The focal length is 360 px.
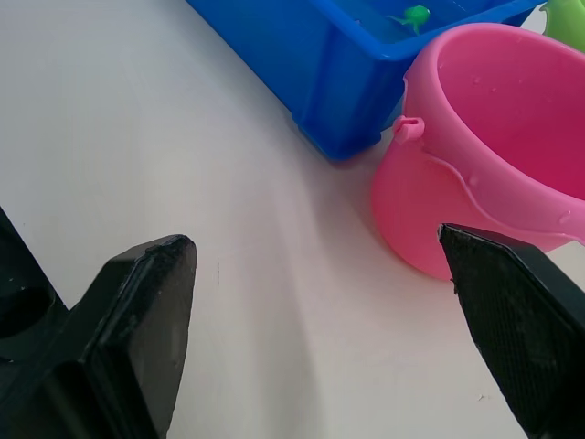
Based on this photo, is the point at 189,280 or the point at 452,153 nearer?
the point at 189,280

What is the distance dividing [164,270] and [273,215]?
136mm

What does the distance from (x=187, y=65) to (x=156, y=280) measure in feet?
0.752

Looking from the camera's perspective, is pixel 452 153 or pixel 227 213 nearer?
pixel 452 153

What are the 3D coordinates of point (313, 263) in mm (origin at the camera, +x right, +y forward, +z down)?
(10, 194, 25)

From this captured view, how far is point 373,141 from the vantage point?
9.29 inches

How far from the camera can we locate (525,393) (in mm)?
65

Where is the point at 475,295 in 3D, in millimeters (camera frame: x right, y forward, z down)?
(41, 81, 18)

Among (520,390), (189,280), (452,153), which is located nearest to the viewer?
(520,390)

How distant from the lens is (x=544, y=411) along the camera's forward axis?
0.199 ft

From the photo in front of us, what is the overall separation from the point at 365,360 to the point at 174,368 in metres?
0.121

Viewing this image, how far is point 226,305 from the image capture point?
174mm

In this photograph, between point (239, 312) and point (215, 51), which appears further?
point (215, 51)

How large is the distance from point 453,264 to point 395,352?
0.100 m

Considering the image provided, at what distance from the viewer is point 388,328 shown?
182 mm

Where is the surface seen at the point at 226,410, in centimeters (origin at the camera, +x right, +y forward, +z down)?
(-2.9, 15.1, 8.2)

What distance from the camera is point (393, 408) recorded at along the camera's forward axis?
0.534ft

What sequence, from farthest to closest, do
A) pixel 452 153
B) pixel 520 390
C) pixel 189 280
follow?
pixel 452 153 → pixel 189 280 → pixel 520 390

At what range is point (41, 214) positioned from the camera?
180mm

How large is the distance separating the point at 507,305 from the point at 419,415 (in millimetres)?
120

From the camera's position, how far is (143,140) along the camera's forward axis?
0.215m

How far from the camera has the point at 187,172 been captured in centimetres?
21.0

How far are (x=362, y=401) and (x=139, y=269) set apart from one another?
0.445ft
